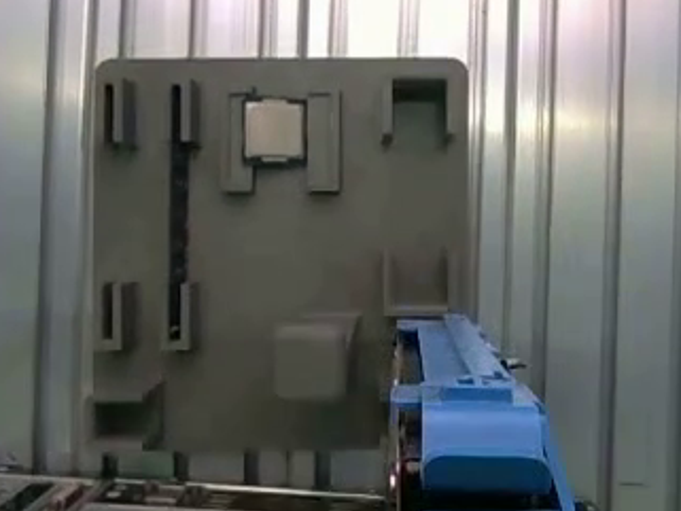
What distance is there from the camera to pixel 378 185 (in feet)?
1.532

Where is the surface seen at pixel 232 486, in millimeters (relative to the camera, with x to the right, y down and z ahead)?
(-58, 126, 471)

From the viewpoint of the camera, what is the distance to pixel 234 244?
0.474 m

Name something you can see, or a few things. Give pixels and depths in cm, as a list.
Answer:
- processor chip [270,130]: 46.2 cm
- grey fixture plate [276,251]: 47.2 cm

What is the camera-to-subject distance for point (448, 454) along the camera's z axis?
0.117 meters

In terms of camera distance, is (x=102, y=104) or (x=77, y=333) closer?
(x=102, y=104)

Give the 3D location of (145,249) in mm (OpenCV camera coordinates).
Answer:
(-107, -4, 477)

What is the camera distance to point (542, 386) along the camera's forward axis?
1.550ft

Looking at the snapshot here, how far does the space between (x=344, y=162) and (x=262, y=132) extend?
4.8cm

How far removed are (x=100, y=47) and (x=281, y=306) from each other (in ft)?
0.590

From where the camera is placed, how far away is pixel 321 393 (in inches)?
13.12

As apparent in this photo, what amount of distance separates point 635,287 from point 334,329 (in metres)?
0.216

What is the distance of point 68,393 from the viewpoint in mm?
491

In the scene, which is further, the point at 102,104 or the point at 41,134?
the point at 41,134

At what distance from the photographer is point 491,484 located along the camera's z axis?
11.7 centimetres

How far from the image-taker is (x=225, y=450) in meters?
0.477

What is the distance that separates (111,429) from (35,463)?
0.227ft
